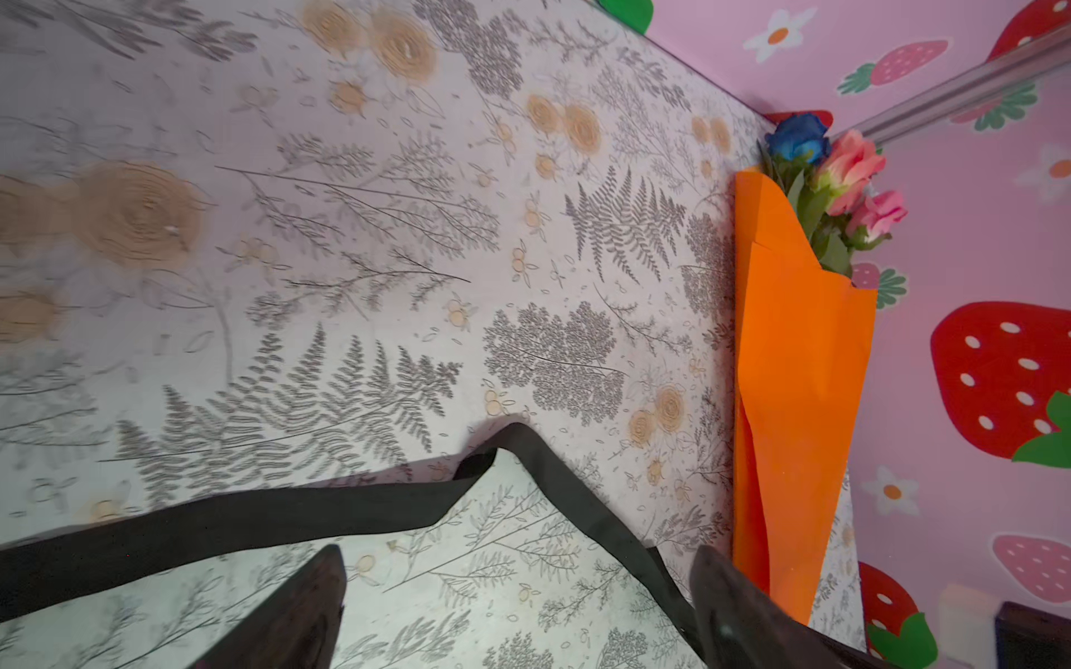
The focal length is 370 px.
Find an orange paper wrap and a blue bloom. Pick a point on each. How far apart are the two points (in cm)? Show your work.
Orange paper wrap: at (805, 319), depth: about 42.0 cm
Blue bloom: at (797, 140), depth: about 43.7 cm
Gap in the image plane: about 19.6 cm
Depth gap = 43.7 - 42.0 = 1.7 cm
Straight-line distance = sqrt(gap in the image plane^2 + depth gap^2) = sqrt(19.6^2 + 1.7^2) = 19.7 cm
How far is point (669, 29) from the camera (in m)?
0.396
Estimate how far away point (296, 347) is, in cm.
19.5
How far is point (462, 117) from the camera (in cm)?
25.6
